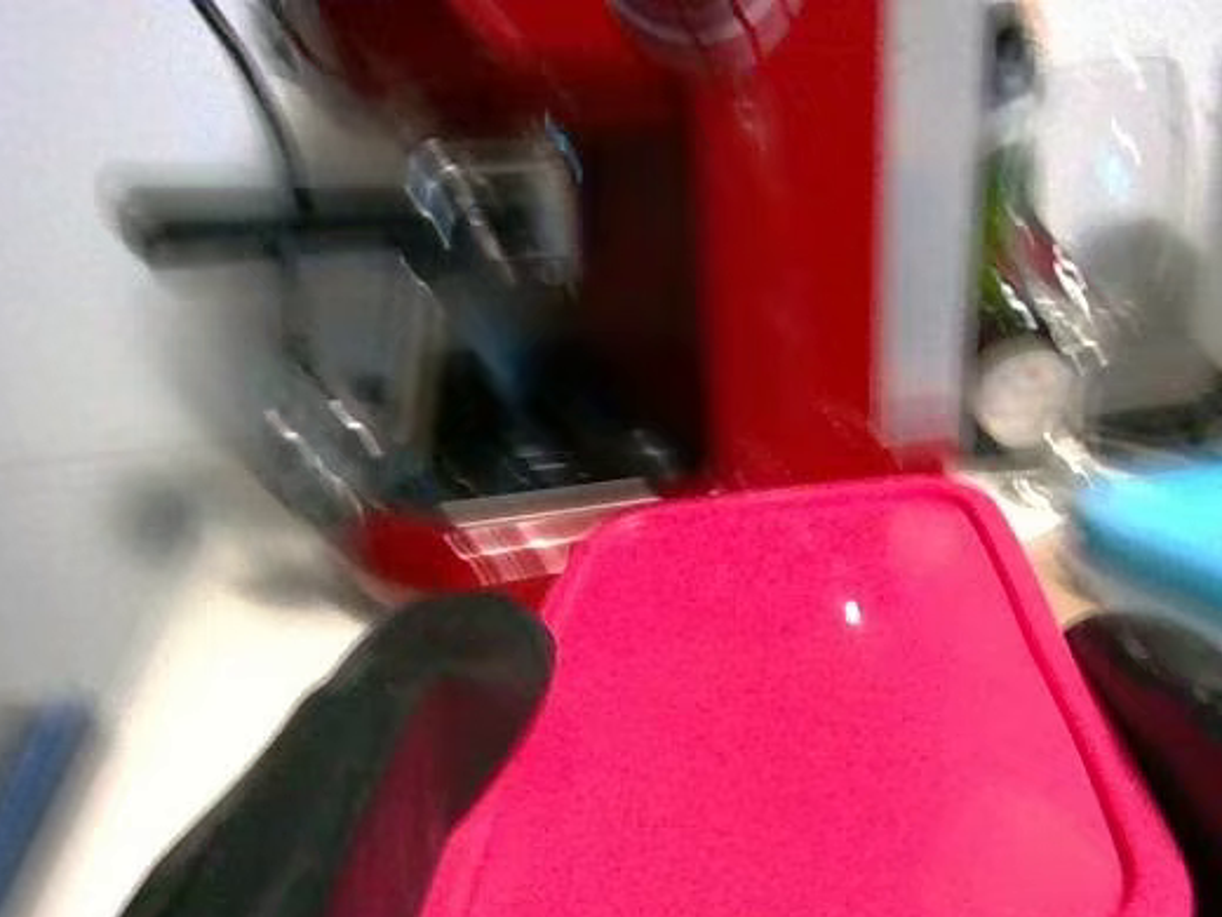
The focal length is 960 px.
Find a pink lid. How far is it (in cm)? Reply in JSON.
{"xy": [816, 751], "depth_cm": 9.1}
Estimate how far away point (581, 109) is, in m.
0.312
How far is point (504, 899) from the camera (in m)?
0.078
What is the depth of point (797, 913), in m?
0.074
